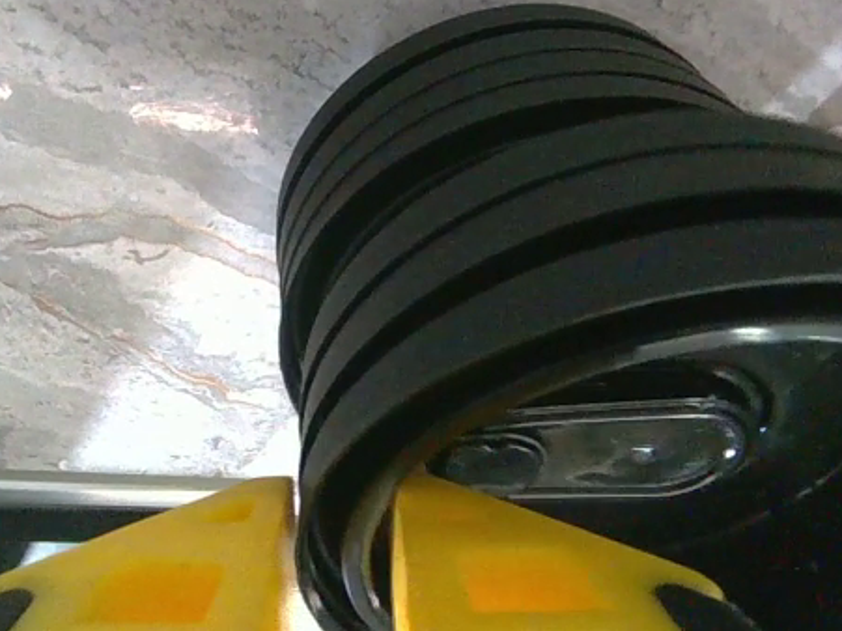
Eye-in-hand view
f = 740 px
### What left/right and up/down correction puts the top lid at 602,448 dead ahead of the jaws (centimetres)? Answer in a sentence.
Pointing the fingers straight at the top lid at 602,448 calls for a shift of 3.7 cm right and 0.1 cm up.

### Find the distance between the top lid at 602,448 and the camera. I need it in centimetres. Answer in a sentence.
In this image, the depth of the top lid at 602,448 is roughly 10.3 cm.

